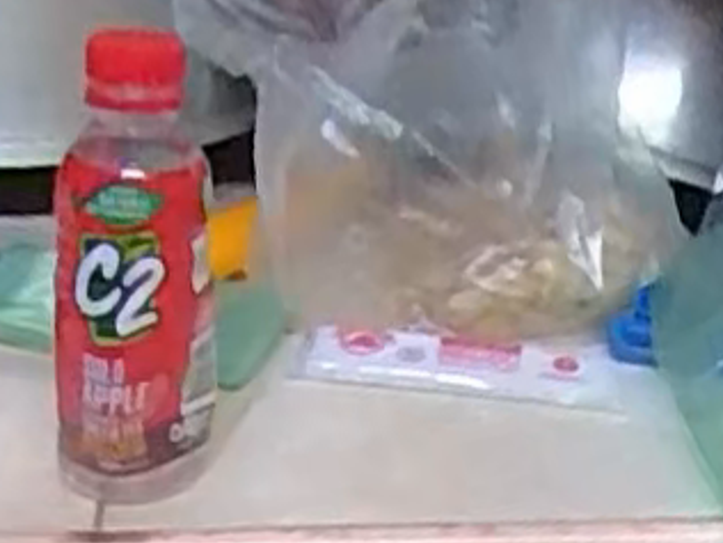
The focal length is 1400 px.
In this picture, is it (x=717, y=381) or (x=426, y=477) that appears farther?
(x=717, y=381)

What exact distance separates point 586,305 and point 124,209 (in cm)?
24.3

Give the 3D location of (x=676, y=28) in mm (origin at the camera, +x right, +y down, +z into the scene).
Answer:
(158, -122, 700)

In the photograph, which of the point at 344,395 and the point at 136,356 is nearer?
the point at 136,356

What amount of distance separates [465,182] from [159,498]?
0.656 feet

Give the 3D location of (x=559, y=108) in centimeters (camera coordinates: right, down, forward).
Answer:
(8.6, -7.0, 60.5)

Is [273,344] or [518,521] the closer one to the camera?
[518,521]

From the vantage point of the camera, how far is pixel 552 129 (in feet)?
1.920

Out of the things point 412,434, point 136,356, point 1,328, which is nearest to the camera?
point 136,356

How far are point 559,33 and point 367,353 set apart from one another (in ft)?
0.562

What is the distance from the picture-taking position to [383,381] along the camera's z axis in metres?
0.568

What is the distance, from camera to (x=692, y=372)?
560 mm

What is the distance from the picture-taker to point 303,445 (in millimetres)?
519

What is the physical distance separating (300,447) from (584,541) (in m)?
0.111

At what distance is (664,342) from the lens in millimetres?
590

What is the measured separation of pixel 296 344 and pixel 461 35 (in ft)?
0.593

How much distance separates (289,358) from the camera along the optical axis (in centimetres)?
58.3

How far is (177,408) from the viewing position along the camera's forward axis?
1.551 feet

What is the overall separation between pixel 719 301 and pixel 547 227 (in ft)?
0.261

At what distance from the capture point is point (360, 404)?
1.820ft

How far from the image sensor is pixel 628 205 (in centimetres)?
60.5

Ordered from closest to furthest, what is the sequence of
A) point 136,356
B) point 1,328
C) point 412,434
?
point 136,356 < point 412,434 < point 1,328

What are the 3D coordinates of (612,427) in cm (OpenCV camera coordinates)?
(9.8, 6.1, 54.2)
